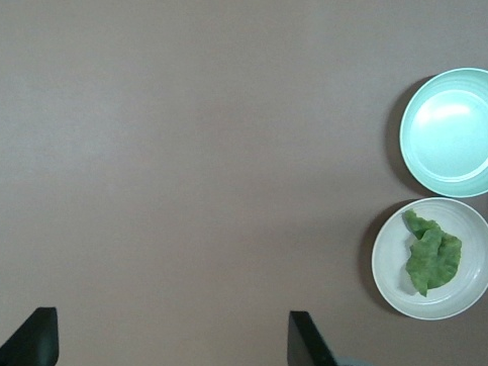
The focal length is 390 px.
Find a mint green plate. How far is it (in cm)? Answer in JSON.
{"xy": [459, 140], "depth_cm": 61.6}
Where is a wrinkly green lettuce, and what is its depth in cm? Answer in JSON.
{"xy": [435, 251], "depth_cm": 60.7}
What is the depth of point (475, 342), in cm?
65.2
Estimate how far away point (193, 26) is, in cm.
60.4
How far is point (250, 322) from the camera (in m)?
0.645
